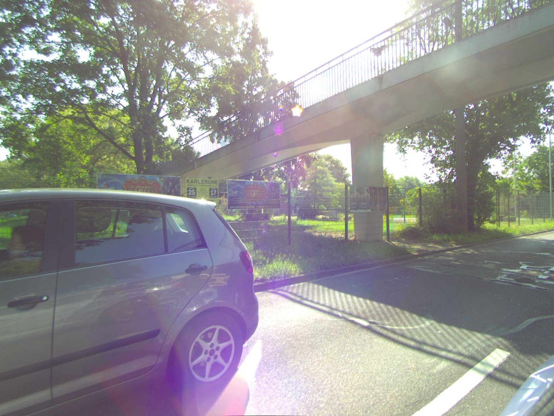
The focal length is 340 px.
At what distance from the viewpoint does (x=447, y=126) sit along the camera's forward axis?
619 inches

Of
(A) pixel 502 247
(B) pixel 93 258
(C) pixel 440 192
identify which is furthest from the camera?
(C) pixel 440 192

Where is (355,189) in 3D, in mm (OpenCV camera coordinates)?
(2598, -600, 11420)

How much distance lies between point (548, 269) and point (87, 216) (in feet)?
30.2

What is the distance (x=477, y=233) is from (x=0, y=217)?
15290mm

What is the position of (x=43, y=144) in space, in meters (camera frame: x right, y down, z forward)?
(-8.85, -2.32, 12.74)

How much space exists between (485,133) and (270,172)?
541 inches

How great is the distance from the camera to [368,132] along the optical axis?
12.7 m

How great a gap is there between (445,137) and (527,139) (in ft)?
11.8

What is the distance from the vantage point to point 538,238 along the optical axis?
1399cm

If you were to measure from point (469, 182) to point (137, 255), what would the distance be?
1496 centimetres

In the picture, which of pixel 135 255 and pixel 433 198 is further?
pixel 433 198

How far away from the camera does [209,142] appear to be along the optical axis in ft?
60.1

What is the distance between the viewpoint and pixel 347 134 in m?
13.3

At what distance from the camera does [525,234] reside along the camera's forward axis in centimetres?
1575

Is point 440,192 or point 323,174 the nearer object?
point 440,192

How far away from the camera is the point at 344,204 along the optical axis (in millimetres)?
10980

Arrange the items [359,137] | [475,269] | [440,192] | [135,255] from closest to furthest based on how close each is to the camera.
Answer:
[135,255]
[475,269]
[359,137]
[440,192]

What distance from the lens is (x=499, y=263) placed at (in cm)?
845

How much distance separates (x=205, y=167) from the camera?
19.6m

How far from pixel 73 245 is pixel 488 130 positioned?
17495 mm

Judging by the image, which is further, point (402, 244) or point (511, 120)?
point (511, 120)

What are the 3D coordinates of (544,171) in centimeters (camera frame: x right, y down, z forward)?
(2923, -381, 3851)
